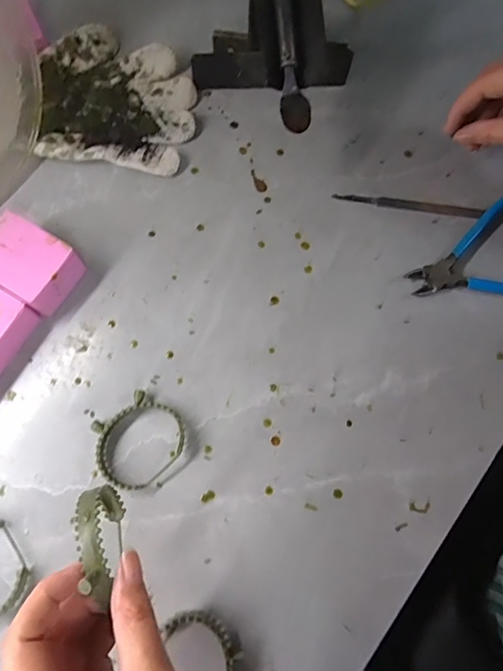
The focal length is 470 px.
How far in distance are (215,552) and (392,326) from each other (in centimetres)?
22.3

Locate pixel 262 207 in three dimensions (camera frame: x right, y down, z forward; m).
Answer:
(0.009, -0.115, 0.420)

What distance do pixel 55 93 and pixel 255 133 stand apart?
0.197 metres

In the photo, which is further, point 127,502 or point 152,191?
point 152,191

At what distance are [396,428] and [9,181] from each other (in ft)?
1.285

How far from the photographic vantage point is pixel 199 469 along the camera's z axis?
1.159ft

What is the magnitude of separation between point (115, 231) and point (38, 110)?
0.126 m

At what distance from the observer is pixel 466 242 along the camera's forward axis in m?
0.397

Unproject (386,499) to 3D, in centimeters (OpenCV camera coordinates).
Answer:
(10.0, 12.2, 34.8)

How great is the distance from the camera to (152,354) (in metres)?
0.380

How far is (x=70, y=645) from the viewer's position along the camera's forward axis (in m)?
0.254

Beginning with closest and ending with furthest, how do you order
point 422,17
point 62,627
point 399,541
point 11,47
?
point 62,627
point 399,541
point 11,47
point 422,17

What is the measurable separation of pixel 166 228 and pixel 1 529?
0.270m

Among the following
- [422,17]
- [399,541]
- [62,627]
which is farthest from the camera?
[422,17]

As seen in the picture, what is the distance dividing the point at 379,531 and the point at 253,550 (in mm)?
93

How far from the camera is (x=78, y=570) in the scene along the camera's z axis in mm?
244

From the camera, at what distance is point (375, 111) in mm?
454

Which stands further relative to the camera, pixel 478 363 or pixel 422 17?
pixel 422 17

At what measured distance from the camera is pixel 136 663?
217 millimetres

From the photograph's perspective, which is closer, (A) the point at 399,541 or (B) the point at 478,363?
(A) the point at 399,541

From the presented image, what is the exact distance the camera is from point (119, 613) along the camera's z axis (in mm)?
230

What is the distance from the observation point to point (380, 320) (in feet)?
1.274

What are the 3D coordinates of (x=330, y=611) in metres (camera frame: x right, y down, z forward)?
(0.055, 0.193, 0.326)
